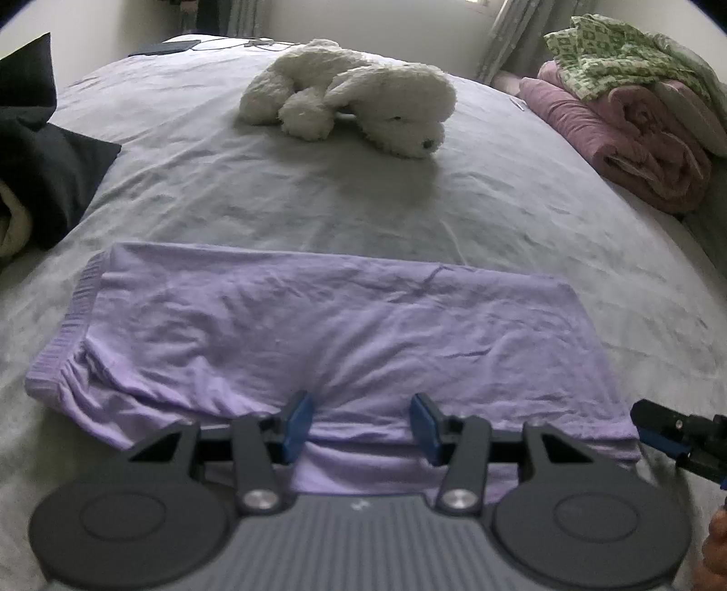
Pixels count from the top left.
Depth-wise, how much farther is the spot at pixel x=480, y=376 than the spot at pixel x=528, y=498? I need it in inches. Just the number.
5.2
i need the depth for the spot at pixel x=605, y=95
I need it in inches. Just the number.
21.7
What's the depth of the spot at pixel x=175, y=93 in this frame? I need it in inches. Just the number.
17.4
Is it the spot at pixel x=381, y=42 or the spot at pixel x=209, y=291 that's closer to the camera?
spot at pixel x=209, y=291
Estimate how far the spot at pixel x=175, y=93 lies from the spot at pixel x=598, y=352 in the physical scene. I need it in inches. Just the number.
28.1
